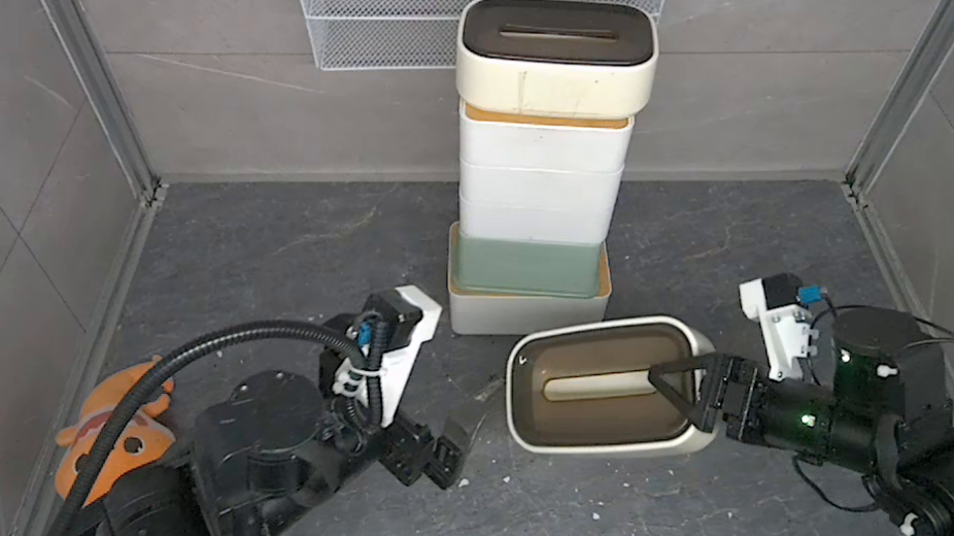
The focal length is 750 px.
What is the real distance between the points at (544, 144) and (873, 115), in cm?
70.1
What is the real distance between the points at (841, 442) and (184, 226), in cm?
96.2
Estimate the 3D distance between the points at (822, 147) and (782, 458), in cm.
56.1
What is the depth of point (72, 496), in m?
0.419
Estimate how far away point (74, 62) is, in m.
1.056
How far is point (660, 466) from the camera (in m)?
0.924
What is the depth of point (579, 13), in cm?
77.7
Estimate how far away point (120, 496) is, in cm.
44.9
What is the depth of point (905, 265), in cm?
117.6
